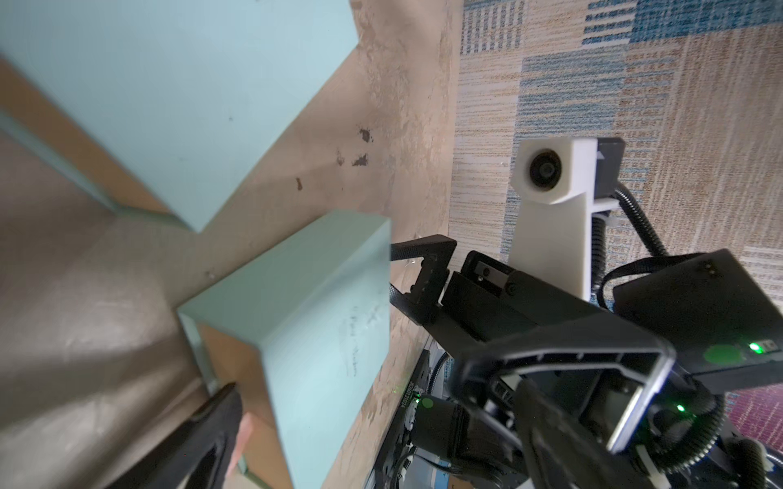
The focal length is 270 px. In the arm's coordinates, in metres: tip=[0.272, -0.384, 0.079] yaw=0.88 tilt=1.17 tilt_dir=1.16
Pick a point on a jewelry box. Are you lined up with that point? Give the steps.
Jewelry box: pixel (313, 305)
Going straight down, the gripper lands at: (325, 373)
Error right in the picture ~ -0.006 m
Error up in the picture ~ 0.029 m
Picture right, in the arm's axes = (cos(yaw), sin(yaw)) = (cos(0.88), sin(0.88)) = (0.637, 0.771)
Picture up, in the arm's axes = (-sin(yaw), cos(yaw)) = (-0.771, 0.637)
Move = error right * picture right + error up * picture up = -0.006 * (0.637, 0.771) + 0.029 * (-0.771, 0.637) = (-0.026, 0.014) m
New position = tip + move = (0.272, -0.384) + (-0.026, 0.014) = (0.246, -0.370) m
Length of the move = sqrt((-0.026)**2 + 0.014**2) = 0.030 m
Lined up (within 0.02 m)? 0.030 >= 0.02, so no
